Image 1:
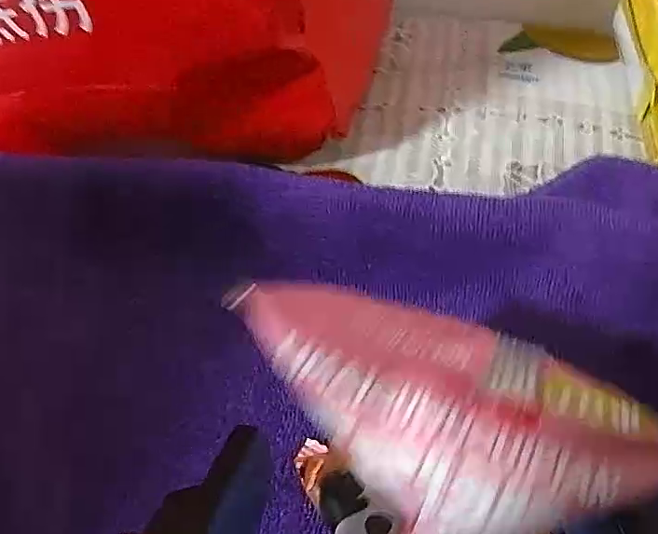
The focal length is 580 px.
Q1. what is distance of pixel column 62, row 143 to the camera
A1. Maybe 8 inches.

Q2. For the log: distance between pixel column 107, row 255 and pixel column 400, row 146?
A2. Somewhere around 4 inches.

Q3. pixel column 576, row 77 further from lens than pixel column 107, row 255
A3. Yes.

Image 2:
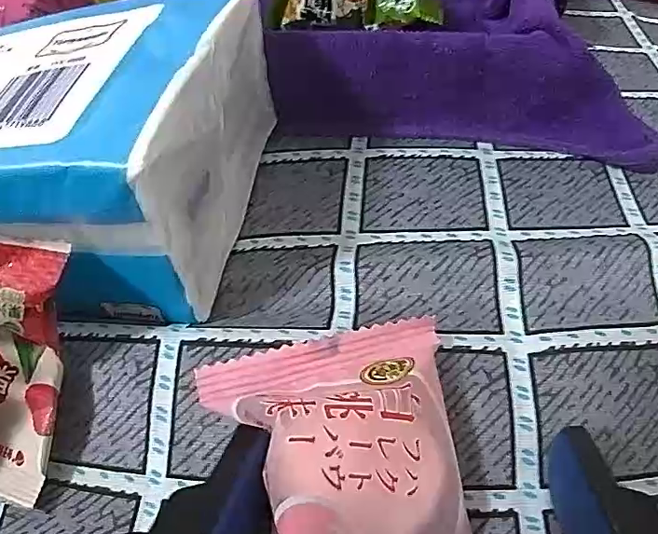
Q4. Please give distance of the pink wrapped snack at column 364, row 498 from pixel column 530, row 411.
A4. The distance is about 2 inches.

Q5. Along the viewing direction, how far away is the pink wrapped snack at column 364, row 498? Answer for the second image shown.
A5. It's 4 inches away.

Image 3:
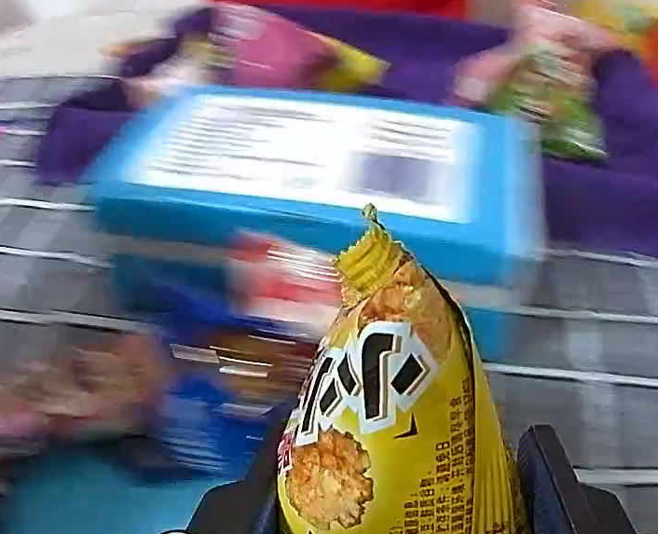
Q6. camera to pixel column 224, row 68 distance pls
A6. Depth: 11 inches.

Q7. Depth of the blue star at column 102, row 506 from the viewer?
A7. The blue star at column 102, row 506 sits about 6 inches away.

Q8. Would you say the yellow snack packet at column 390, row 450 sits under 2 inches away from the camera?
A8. No.

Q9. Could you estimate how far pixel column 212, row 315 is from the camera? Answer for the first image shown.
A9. Approximately 7 inches.

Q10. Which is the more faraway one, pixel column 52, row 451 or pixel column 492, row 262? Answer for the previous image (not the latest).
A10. Pixel column 492, row 262 is the farther one.

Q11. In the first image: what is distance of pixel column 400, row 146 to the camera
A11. It's roughly 8 inches from the lens.

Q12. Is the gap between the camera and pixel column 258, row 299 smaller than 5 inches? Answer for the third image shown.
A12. No.

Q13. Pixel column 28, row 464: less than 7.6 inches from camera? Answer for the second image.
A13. Yes.

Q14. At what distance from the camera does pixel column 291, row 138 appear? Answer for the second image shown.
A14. Around 8 inches.

